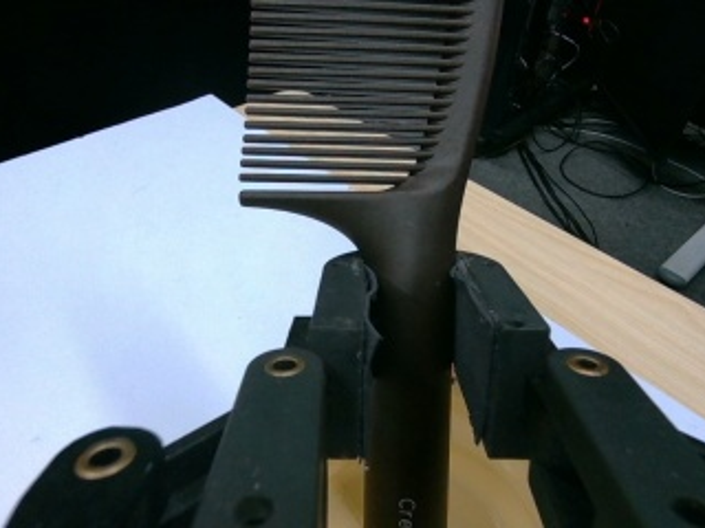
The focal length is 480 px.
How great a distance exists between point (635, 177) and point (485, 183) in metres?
0.483

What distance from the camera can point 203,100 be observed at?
449mm

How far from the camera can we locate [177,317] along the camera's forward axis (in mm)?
265

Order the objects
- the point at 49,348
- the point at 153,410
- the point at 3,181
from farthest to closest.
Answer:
1. the point at 3,181
2. the point at 49,348
3. the point at 153,410

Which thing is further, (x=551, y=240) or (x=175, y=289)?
(x=551, y=240)

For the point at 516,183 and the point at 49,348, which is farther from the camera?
the point at 516,183

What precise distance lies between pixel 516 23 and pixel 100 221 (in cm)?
141.4

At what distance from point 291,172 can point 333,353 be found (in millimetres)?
39

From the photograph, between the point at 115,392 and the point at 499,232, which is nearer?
the point at 115,392

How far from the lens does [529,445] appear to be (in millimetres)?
74

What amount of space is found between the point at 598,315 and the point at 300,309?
0.583 ft

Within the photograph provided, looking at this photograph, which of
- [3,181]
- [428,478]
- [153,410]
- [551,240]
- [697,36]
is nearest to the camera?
[428,478]

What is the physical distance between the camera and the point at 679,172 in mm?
1460

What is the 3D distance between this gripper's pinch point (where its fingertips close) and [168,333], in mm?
185

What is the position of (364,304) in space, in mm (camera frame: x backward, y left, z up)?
(-81, -2, -7)

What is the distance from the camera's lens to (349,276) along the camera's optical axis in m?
0.092

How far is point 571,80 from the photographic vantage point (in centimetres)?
165.0

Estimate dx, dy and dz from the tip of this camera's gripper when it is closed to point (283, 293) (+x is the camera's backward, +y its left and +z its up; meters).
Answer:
(-0.164, 0.052, -0.011)

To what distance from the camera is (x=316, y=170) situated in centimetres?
9.5

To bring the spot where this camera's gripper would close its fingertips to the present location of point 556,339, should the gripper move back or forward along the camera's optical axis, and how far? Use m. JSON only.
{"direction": "forward", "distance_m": 0.140}

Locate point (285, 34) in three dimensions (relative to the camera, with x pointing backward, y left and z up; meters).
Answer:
(-0.093, 0.013, 0.045)

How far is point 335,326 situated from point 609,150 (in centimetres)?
178.6

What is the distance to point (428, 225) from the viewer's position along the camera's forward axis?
3.65 inches

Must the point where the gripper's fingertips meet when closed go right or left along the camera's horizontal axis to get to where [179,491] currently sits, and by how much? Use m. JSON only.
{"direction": "left", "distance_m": 0.036}

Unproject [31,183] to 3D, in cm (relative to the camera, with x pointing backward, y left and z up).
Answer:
(-35.6, 23.4, 5.9)

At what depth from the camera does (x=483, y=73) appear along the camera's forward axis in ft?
0.305

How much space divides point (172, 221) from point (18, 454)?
0.161m
